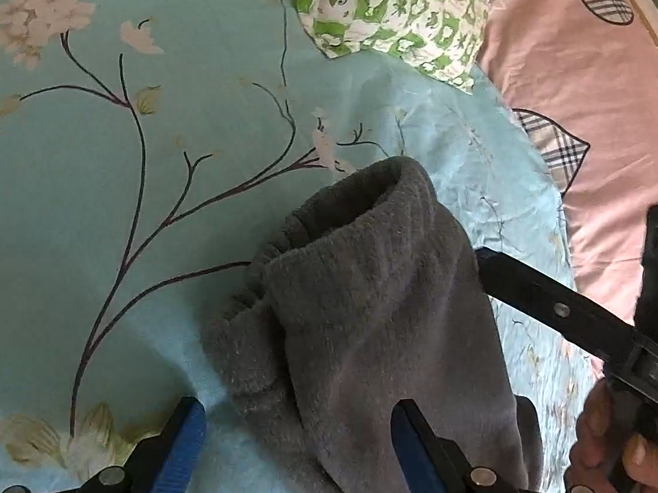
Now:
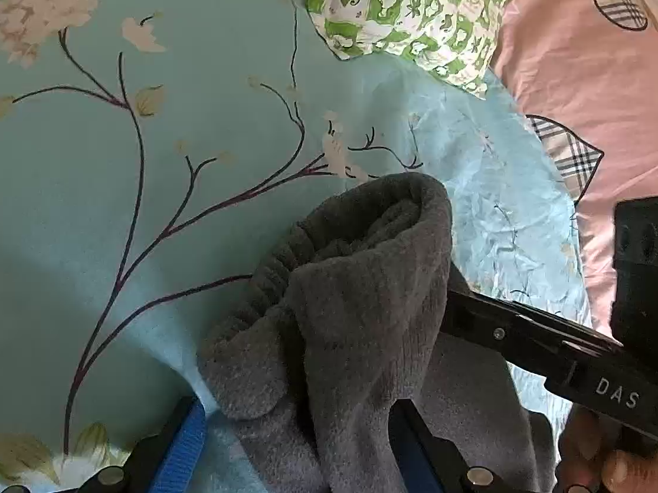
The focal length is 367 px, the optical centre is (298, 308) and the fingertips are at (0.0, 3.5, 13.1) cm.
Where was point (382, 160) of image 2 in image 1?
[369, 154]
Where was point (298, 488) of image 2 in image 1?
[299, 459]
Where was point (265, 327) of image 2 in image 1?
[263, 309]
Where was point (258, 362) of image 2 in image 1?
[257, 340]
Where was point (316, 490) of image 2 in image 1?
[315, 462]
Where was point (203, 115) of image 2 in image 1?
[200, 114]
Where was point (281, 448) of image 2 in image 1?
[281, 421]
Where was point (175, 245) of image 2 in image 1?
[176, 233]
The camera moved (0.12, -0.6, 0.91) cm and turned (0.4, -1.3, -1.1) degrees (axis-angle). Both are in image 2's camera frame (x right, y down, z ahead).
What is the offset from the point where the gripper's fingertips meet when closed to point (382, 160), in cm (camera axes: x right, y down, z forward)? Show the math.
Match in image 1: (369, 154)
Lens distortion: too large to triangulate
Estimated depth ≈ 23.2 cm
Right of the camera ≈ 5.8 cm
Down from the camera ≈ -10.2 cm
From the fingertips = (right, down, depth) - fingertips = (5.8, -10.2, 23.2) - (0.0, 3.5, 13.1) = (5.8, -13.7, 10.1) cm
Would closing now pinch that exact spot? no
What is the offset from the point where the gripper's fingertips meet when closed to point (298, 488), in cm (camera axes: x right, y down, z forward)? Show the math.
Match in image 1: (299, 459)
Lens distortion: too large to triangulate
Estimated depth ≈ 11.9 cm
Right of the camera ≈ 0.0 cm
Down from the camera ≈ 6.4 cm
From the fingertips = (right, down, depth) - fingertips = (0.0, 6.4, 11.9) - (0.0, 3.5, 13.1) = (0.0, 2.9, -1.2) cm
Would closing now pinch that exact spot? no
